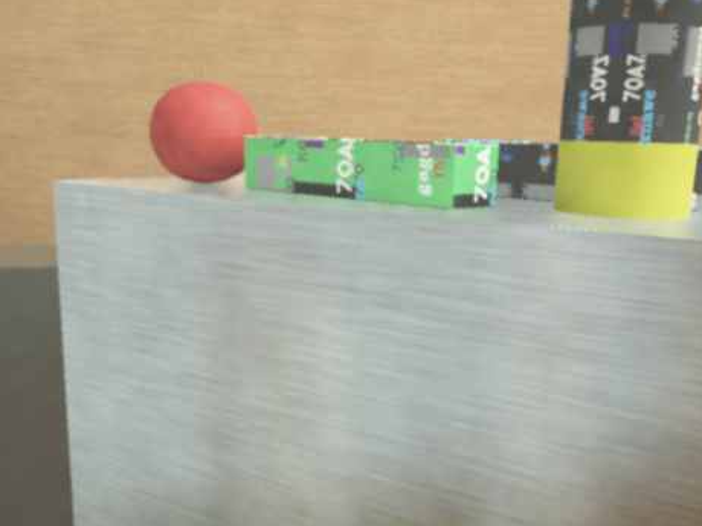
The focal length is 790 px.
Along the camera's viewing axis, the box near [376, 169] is 19.2 inches out.
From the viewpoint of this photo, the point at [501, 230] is 15.4 inches away.
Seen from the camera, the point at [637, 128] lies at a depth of 16.6 inches.
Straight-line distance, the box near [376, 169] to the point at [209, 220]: 4.3 inches.
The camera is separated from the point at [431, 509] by 17.0 inches.
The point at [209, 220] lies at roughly 19.8 inches from the camera.
